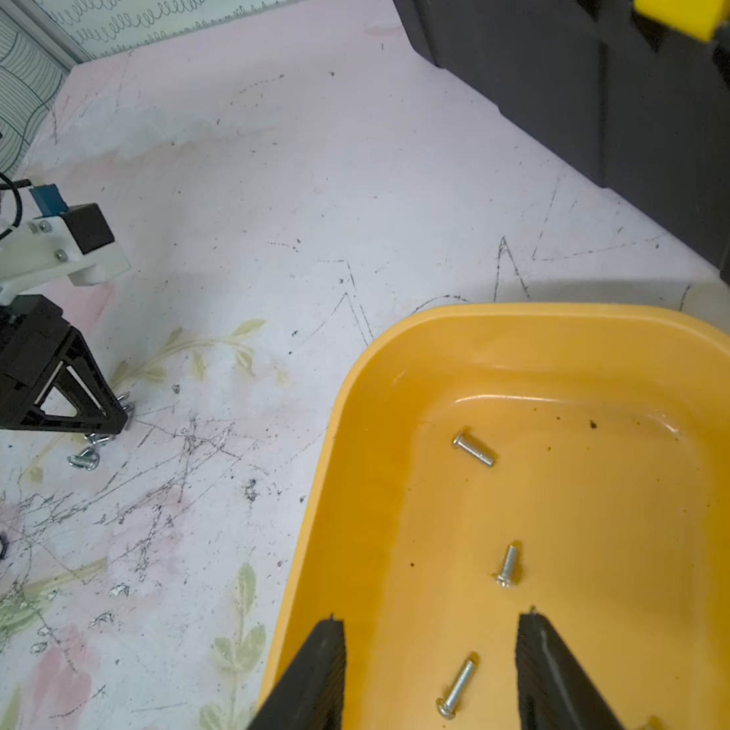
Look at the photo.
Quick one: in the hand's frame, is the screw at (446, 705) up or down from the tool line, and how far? It's 11.3 centimeters down.
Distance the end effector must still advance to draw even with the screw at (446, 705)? 5.3 centimeters or so.
